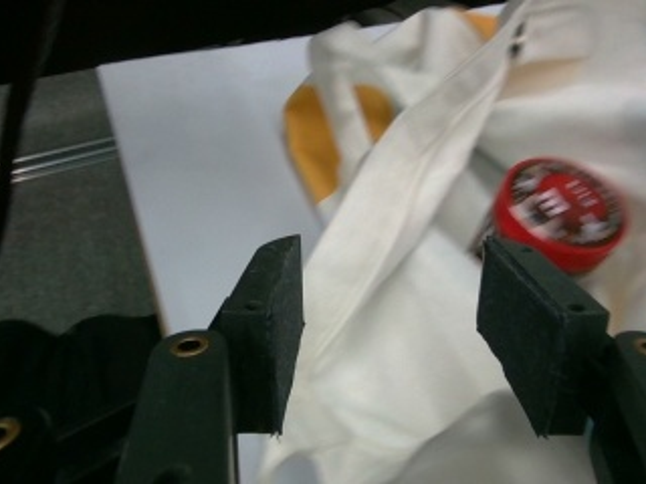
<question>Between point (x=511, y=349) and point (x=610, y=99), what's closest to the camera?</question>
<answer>point (x=511, y=349)</answer>
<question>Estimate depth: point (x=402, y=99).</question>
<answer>31.6 cm</answer>
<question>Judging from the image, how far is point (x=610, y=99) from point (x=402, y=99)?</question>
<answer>13.4 cm</answer>
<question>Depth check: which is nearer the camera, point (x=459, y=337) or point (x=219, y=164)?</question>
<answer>point (x=459, y=337)</answer>
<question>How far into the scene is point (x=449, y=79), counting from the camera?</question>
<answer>24.3 cm</answer>
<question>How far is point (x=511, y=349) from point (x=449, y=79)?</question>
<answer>19.7 cm</answer>
